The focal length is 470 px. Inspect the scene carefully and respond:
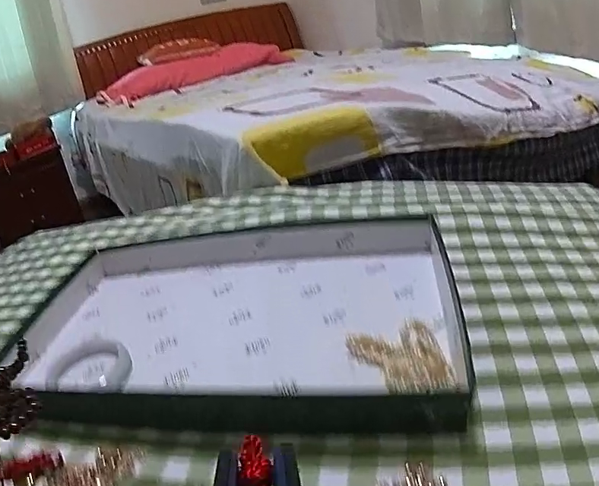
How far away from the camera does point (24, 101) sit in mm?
2115

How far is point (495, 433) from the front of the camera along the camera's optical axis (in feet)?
0.718

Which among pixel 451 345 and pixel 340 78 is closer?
pixel 451 345

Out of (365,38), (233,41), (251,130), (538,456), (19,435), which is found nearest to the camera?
(538,456)

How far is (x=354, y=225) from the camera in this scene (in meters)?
0.405

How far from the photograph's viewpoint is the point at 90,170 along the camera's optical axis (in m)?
1.989

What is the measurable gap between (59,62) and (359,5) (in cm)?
160.9

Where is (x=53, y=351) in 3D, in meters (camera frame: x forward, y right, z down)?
(0.348, -0.208, 0.085)

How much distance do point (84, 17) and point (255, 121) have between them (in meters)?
2.200

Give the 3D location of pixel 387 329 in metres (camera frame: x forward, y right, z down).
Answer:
(0.312, 0.061, 0.058)

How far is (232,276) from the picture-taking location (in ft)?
1.356

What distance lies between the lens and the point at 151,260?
44.5 cm

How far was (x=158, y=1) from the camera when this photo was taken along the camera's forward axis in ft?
8.066

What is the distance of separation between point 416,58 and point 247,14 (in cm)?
148.0

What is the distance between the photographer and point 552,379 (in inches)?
9.73

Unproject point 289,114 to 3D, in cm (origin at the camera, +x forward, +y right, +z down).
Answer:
(75.2, -1.3, -21.5)

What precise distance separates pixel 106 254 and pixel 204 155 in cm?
35.0

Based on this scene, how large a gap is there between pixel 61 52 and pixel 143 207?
1.477 metres

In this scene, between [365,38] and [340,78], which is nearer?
[340,78]

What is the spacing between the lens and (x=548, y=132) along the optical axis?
977 mm

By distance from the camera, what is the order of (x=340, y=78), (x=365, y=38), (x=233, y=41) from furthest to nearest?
(x=233, y=41) > (x=365, y=38) > (x=340, y=78)

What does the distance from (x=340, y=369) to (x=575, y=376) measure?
15.3cm

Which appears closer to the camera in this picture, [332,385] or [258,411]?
[258,411]
